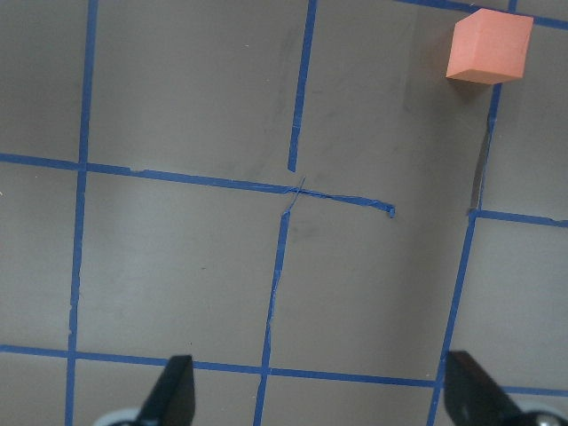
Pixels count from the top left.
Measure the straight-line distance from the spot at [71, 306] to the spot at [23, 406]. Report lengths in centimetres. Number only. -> 15.2
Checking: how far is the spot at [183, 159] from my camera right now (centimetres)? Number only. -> 48.7
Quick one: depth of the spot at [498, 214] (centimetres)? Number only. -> 52.2
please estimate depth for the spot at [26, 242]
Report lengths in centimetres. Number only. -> 49.2
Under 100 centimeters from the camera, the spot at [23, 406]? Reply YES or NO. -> YES.
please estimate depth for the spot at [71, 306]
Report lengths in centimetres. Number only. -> 50.9
